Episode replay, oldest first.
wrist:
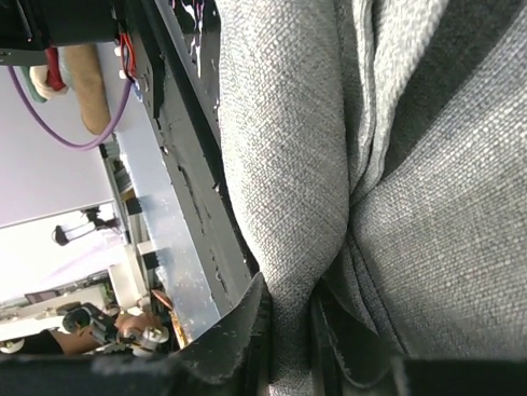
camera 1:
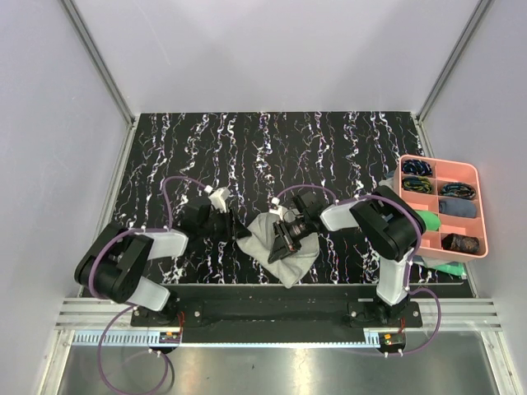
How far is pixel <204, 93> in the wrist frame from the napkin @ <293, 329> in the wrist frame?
~175 millimeters.
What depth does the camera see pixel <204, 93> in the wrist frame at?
~258 millimeters.
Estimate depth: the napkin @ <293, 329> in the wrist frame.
~120 millimeters.
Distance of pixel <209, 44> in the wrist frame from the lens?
~219 millimeters.
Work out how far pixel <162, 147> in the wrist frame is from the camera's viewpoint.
~377 millimeters.
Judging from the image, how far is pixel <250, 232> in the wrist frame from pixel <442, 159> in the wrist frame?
~54 millimeters.
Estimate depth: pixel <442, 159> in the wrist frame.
~91 millimeters.
